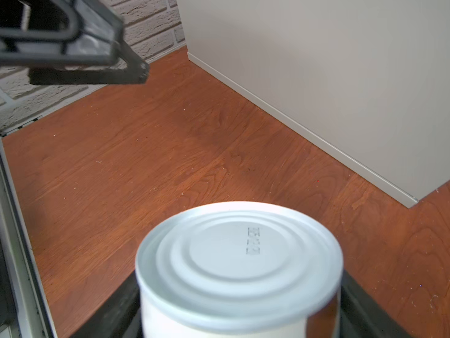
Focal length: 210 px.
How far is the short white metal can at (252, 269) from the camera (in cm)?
7.0
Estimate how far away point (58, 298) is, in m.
0.250
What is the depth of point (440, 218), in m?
0.284
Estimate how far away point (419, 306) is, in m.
0.231
